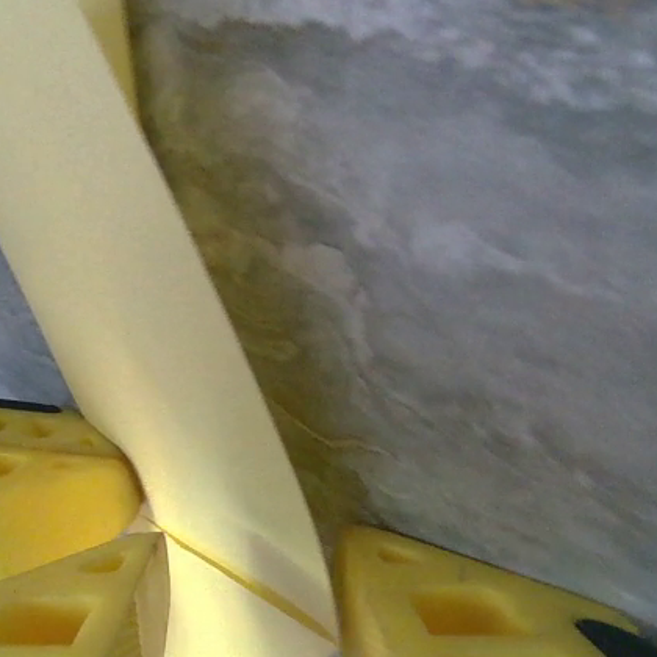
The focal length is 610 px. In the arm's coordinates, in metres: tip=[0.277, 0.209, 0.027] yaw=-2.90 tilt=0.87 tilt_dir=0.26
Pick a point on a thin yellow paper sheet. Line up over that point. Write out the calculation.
Thin yellow paper sheet: pixel (57, 160)
Where the gripper would land: (288, 531)
Offset right in the image ≈ -0.056 m
Offset up in the image ≈ 0.052 m
Image right, in the arm's axes = (cos(yaw), sin(yaw)) = (cos(-2.90), sin(-2.90)) = (-0.971, -0.239)
Image up, in the arm's axes = (-sin(yaw), cos(yaw)) = (0.239, -0.971)
Move = offset right × image right + offset up × image up = -0.056 × (-0.971, -0.239) + 0.052 × (0.239, -0.971) = (0.067, -0.037) m
Target = tip + move = (0.277, 0.209) + (0.067, -0.037) = (0.344, 0.172) m
Length of the move = √(0.067² + (-0.037)²) = 0.077 m
Lined up before moving (within 0.02 m)? 0.077 ≥ 0.02, so no
